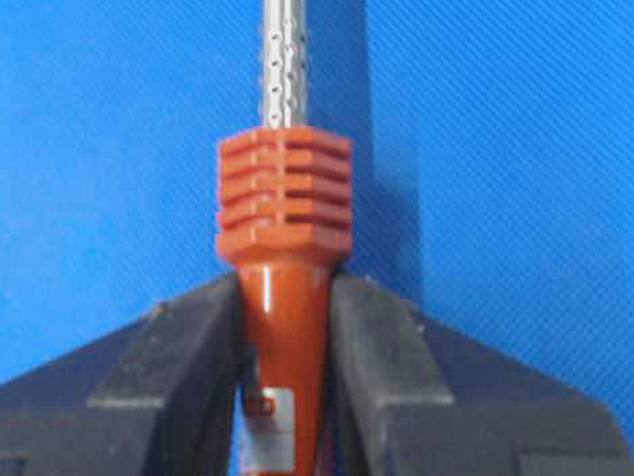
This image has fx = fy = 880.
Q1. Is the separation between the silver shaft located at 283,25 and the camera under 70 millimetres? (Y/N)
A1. N

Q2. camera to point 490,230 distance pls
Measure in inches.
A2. 5.6 inches

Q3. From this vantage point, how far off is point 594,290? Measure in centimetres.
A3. 13.7 centimetres

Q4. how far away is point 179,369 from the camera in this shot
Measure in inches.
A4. 3.8 inches

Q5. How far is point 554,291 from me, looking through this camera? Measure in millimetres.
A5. 139 millimetres

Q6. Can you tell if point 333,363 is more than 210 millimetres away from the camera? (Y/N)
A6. N

